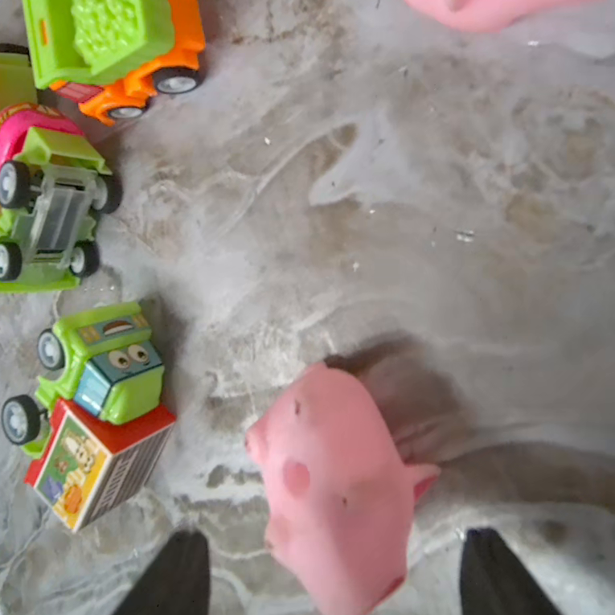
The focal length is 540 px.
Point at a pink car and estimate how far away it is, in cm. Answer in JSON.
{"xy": [43, 197], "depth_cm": 15.6}
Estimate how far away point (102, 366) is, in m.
0.145
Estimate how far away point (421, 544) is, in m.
0.127
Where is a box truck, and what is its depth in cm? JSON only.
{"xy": [93, 406], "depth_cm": 14.6}
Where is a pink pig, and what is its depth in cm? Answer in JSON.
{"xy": [333, 472], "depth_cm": 10.7}
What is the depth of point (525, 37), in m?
0.111
